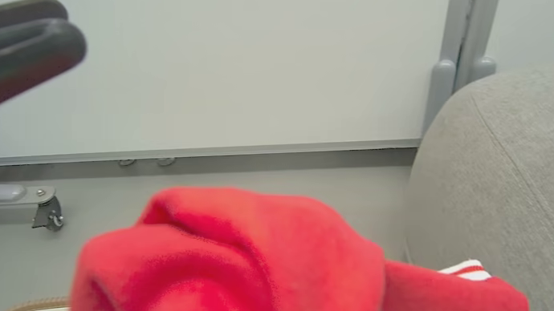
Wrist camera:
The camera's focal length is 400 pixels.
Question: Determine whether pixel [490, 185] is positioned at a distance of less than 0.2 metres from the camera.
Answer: no

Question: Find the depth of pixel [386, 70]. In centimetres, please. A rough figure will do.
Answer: 69 centimetres

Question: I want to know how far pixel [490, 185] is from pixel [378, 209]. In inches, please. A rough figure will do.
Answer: 16 inches

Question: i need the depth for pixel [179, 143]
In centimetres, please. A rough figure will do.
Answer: 80 centimetres

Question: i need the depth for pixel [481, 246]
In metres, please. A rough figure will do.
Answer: 0.30 metres

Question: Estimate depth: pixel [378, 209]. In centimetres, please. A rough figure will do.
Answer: 73 centimetres

